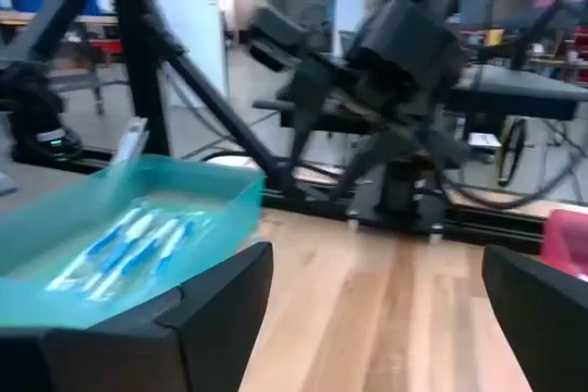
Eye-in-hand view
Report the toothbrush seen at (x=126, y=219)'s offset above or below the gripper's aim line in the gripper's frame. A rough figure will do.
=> You'd move 120 millimeters down.
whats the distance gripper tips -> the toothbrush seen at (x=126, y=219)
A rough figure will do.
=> Looks like 424 millimeters.
